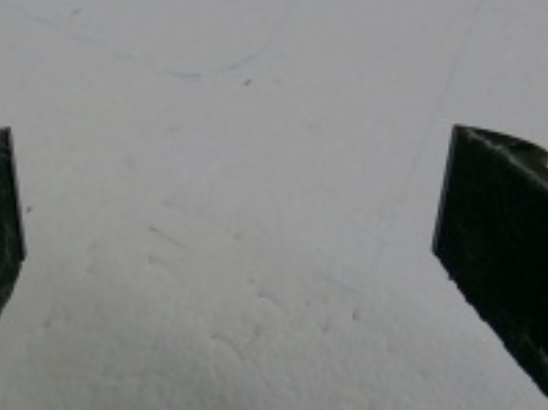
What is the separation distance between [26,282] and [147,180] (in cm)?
5.1

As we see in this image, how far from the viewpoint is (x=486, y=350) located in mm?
179

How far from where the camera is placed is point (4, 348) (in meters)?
0.15

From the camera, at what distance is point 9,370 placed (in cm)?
14.8

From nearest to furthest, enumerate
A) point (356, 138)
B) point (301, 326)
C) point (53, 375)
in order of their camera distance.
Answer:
point (53, 375) < point (301, 326) < point (356, 138)

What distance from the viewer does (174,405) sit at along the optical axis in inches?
5.97

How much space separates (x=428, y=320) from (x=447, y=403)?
0.93 inches

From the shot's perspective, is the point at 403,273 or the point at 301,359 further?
the point at 403,273

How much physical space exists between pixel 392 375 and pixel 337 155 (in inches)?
3.09

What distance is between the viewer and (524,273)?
0.313ft

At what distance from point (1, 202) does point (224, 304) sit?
0.278ft

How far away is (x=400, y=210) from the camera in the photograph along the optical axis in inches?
8.05

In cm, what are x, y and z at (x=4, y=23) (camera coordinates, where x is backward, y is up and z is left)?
(-22.5, 7.3, 10.8)

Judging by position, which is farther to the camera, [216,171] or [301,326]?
[216,171]

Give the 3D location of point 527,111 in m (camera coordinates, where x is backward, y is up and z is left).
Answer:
(-0.246, 0.036, -0.096)

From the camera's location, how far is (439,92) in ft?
0.80

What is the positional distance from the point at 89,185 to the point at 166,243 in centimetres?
3.3

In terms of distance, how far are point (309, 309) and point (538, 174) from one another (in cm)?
9.3

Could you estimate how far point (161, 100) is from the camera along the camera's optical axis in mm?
215

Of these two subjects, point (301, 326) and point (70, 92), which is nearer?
point (301, 326)

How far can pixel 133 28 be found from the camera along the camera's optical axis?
0.775ft

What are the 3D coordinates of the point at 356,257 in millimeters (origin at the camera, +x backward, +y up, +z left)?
(-190, -16, -24)

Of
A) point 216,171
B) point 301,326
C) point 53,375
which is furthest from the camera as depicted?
point 216,171
